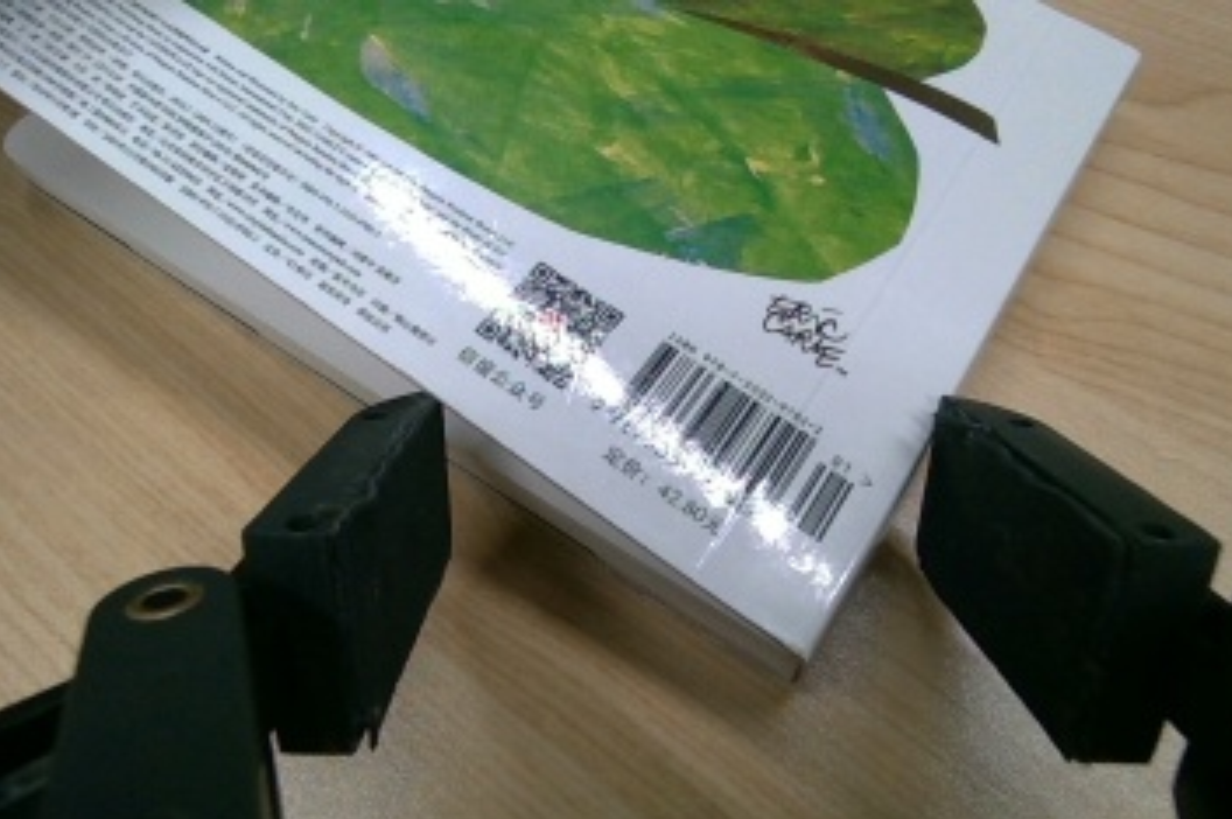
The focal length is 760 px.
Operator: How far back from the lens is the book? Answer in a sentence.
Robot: The depth of the book is 11 centimetres.
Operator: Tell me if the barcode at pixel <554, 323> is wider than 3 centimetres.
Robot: no
